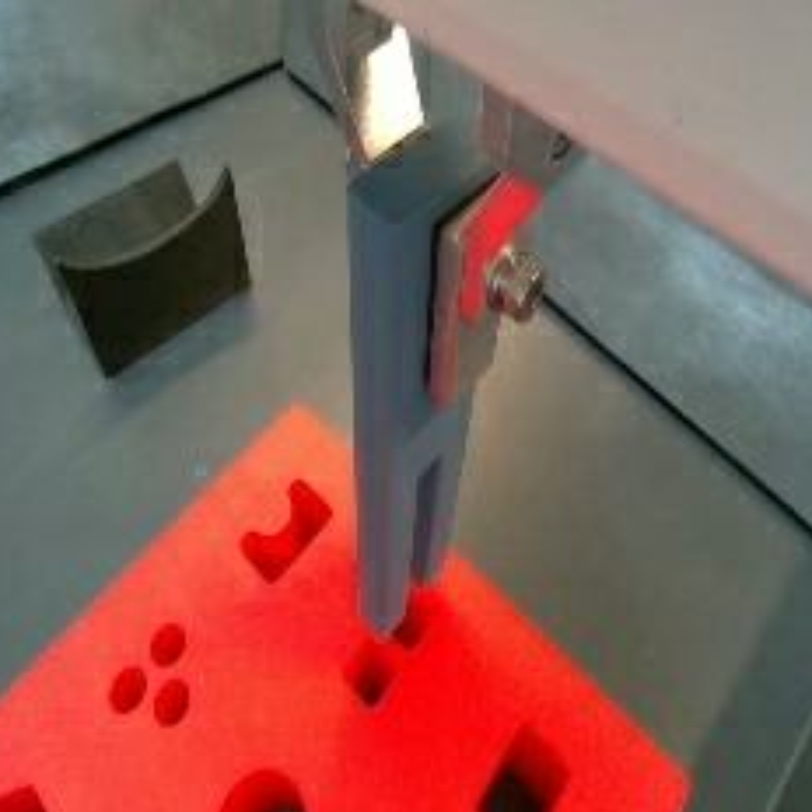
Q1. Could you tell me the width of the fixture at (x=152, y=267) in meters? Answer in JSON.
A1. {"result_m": 0.122}

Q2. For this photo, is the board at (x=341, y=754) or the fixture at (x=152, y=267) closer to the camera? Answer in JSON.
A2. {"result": "board"}

